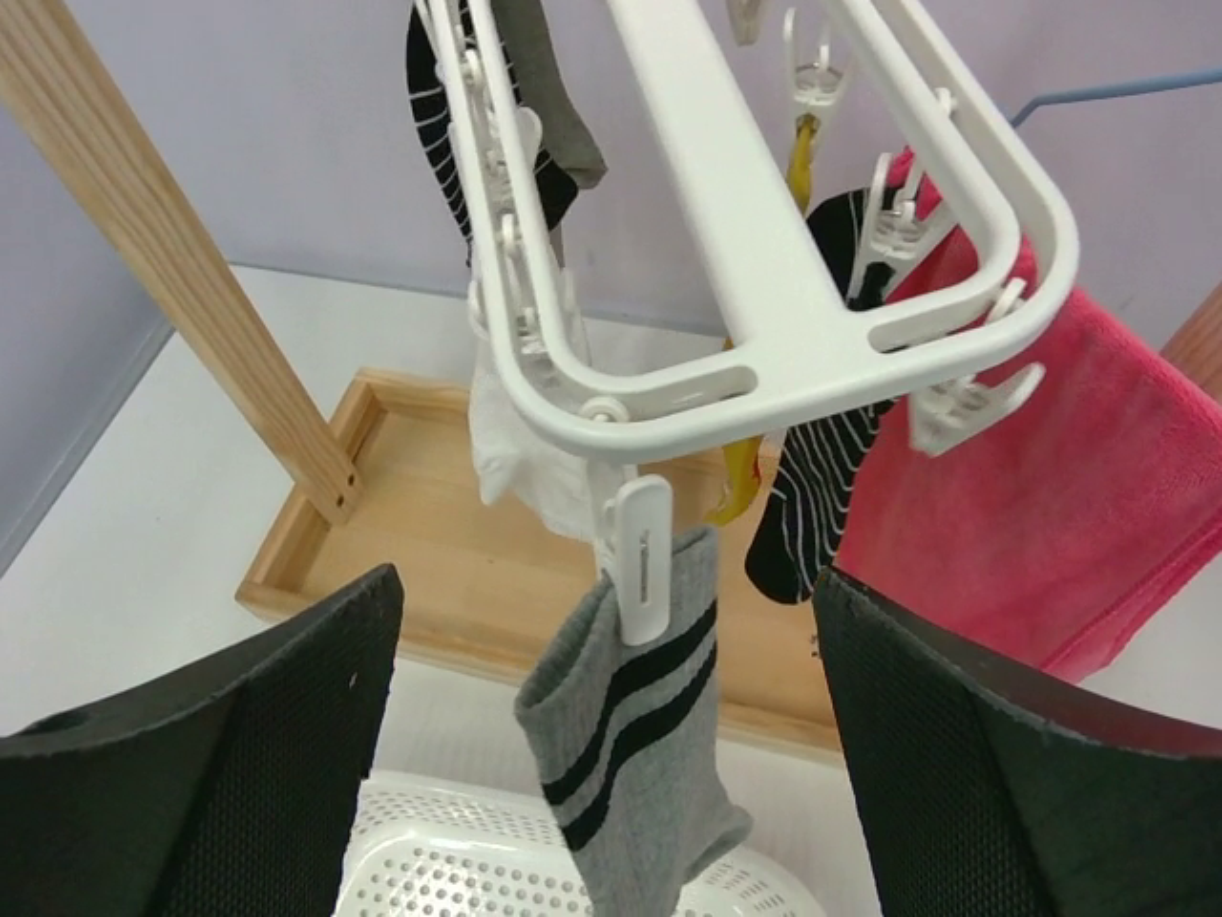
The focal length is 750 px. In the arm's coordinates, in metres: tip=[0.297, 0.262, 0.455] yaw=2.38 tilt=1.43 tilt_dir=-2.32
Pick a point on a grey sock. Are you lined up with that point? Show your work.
Grey sock: at (617, 717)
Going straight down, the gripper lands at: (606, 619)
Offset right in the image: about 0.002 m
Offset up in the image: about -0.015 m
Image right, in the arm's axes = (cos(yaw), sin(yaw)) = (cos(2.38), sin(2.38)) = (-0.724, 0.690)
Image up, in the arm's axes = (-sin(yaw), cos(yaw)) = (-0.690, -0.724)
Move = offset right * image right + offset up * image up = 0.002 * (-0.724, 0.690) + (-0.015) * (-0.690, -0.724) = (0.009, 0.012) m
New position = tip + move = (0.297, 0.262) + (0.009, 0.012) = (0.306, 0.274) m
Length of the move = sqrt(0.009^2 + 0.012^2) = 0.015 m
Lined up (within 0.02 m)? 0.015 < 0.02, so yes
